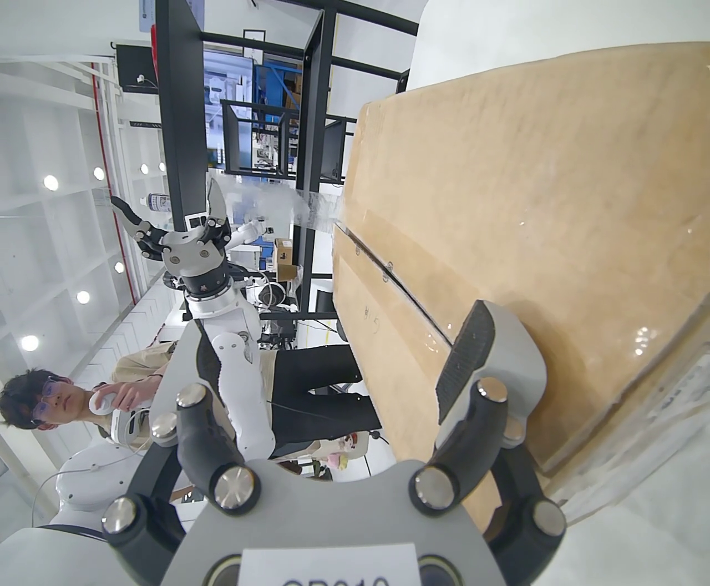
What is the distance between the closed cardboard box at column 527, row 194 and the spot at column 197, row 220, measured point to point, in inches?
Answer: about 18.6 in
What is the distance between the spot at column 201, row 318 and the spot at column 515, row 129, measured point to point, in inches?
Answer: about 17.5 in
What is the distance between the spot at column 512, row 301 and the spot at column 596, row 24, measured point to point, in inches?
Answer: about 10.8 in
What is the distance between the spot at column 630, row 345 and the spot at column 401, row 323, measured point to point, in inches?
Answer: about 4.8 in
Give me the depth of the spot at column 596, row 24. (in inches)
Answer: about 7.2 in
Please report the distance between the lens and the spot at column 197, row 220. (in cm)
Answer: about 43.8 cm
